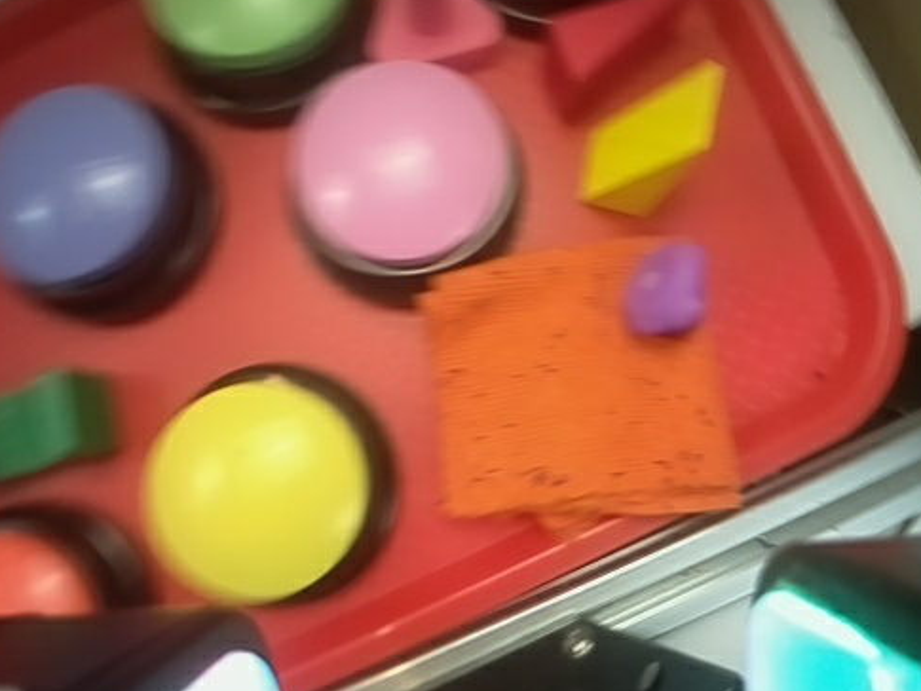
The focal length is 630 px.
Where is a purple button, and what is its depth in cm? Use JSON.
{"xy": [67, 188], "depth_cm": 19.8}
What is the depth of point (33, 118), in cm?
19.9
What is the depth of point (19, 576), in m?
0.197
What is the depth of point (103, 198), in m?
0.201
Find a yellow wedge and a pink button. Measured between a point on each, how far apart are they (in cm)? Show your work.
Yellow wedge: pixel (654, 135), depth ~ 20.8 cm
Pink button: pixel (403, 164), depth ~ 20.5 cm
Offset in the image plane ~ 8.4 cm
Depth offset = 20.8 - 20.5 = 0.3 cm
Total distance = sqrt(offset in the image plane**2 + depth offset**2) = sqrt(8.4**2 + 0.3**2) = 8.4 cm
